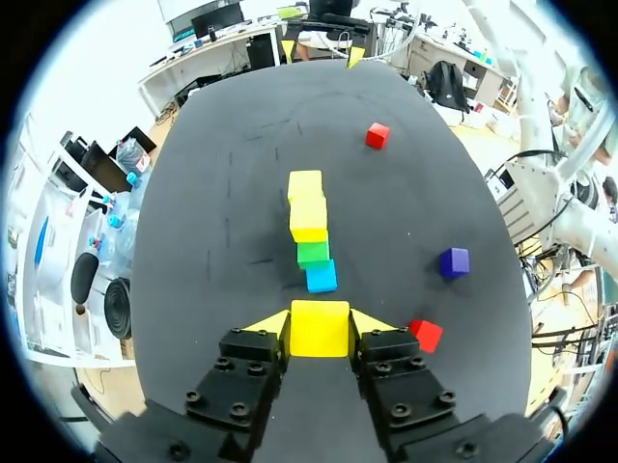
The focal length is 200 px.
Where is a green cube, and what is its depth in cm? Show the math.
Location: (314, 255)
Opposite edges: (298, 256), (330, 253)
Apparent size = √((330 − 298)² + (256 − 253)²) = 32 px
Physical size ≈ 2.9 cm
Distance = focal length × physical size ÷ apparent size = 200 × 2.9 ÷ 32 = 18.1 cm
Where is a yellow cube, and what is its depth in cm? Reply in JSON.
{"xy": [329, 332], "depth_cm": 10.5}
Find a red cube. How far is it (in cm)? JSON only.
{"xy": [379, 134], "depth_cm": 28.9}
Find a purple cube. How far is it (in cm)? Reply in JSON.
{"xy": [456, 259], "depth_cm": 20.8}
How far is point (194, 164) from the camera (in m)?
0.323
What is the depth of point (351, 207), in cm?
27.2
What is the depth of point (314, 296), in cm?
23.1
